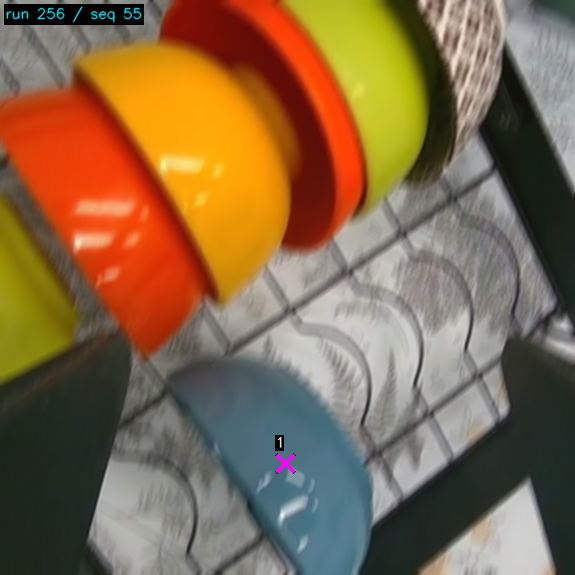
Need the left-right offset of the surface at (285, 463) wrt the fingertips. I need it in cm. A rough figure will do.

1 centimeter left

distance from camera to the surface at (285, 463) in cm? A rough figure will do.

23 centimeters

